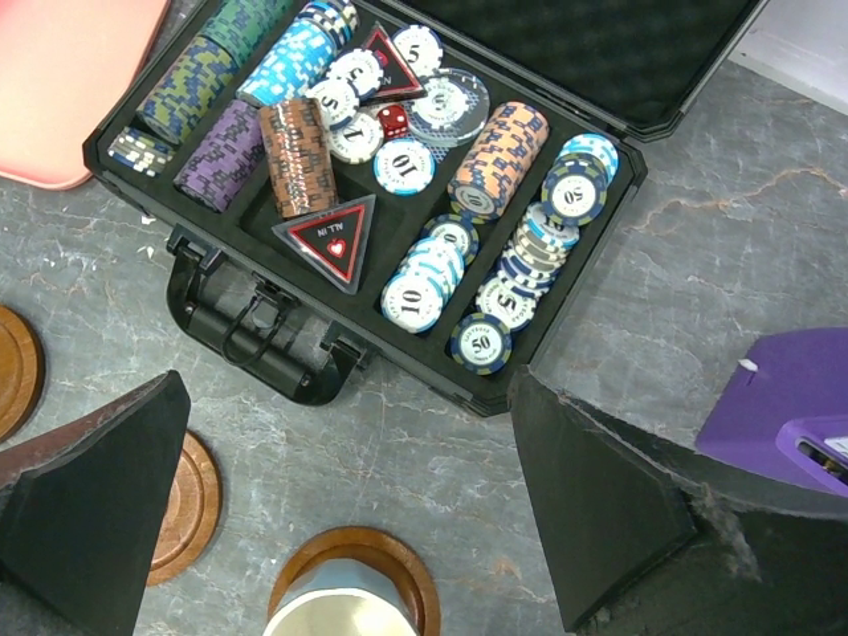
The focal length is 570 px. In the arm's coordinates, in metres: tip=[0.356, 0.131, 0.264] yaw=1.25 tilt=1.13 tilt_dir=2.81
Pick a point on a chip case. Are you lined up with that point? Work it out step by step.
Chip case: pixel (590, 53)
Where the gripper would land if lowered straight down: (347, 434)
Error right in the image: about 0.164 m
Error up in the image: about 0.248 m
Image right, in the arm's axes = (cos(yaw), sin(yaw)) = (cos(1.25), sin(1.25)) = (0.315, 0.949)
Image up, in the arm's axes = (-sin(yaw), cos(yaw)) = (-0.949, 0.315)
Move = error right * image right + error up * image up = 0.164 * (0.315, 0.949) + 0.248 * (-0.949, 0.315) = (-0.184, 0.234) m
Target = tip + move = (0.356, 0.131) + (-0.184, 0.234) = (0.172, 0.365) m
Distance to move = sqrt((-0.184)^2 + 0.234^2) = 0.298 m
Lined up (within 0.02 m)? 0.298 >= 0.02, so no
